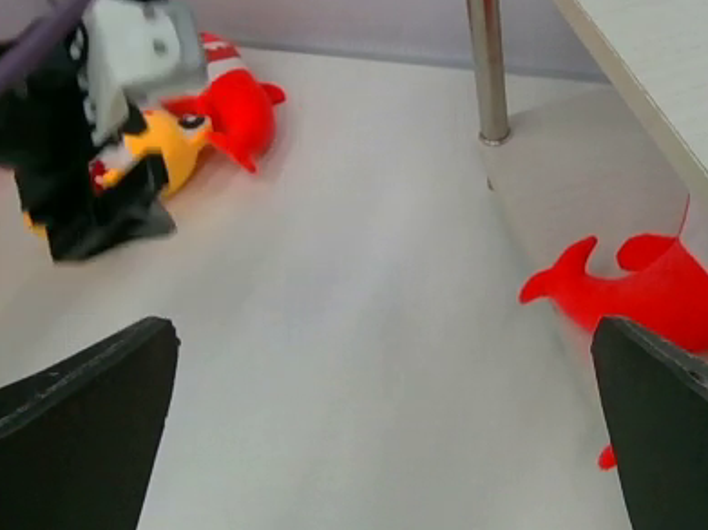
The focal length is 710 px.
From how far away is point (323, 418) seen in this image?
583mm

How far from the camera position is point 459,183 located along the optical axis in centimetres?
70.6

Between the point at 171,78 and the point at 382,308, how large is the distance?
33.7 centimetres

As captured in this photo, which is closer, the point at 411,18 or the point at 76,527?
the point at 76,527

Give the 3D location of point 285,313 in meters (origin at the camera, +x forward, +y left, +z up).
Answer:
(0.656, 0.062, -0.044)

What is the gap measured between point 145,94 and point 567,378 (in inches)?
15.00

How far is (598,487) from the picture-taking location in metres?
0.501

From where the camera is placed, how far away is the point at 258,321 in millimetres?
658

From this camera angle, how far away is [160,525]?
1.841 ft

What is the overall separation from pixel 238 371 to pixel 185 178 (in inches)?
9.78

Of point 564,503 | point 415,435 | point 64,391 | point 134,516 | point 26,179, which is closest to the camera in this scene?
point 64,391

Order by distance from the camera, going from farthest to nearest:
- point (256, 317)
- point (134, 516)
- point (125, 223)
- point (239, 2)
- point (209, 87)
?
point (239, 2), point (209, 87), point (256, 317), point (125, 223), point (134, 516)

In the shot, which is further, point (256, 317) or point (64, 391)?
point (256, 317)

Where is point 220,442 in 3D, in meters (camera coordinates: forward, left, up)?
(0.593, 0.108, -0.144)

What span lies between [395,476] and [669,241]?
263 mm

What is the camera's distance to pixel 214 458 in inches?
23.04

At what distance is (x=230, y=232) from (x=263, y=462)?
0.254m

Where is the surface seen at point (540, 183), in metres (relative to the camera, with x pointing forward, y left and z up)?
(0.602, -0.161, 0.070)

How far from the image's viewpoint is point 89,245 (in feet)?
1.383

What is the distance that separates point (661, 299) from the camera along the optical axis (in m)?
0.454

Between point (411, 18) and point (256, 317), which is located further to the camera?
point (411, 18)

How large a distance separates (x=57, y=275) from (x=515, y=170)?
477 millimetres

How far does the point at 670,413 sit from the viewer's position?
4.20 inches
